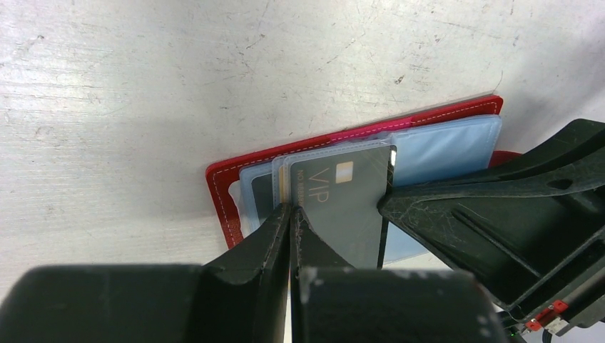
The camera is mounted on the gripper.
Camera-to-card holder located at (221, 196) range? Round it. 14 cm
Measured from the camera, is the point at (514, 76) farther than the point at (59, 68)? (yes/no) yes
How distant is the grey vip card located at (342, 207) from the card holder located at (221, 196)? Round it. 6 cm
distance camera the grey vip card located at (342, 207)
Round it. 16 cm
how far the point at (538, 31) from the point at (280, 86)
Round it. 14 cm
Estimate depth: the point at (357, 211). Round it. 17 cm
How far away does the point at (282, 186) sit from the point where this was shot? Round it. 14 cm
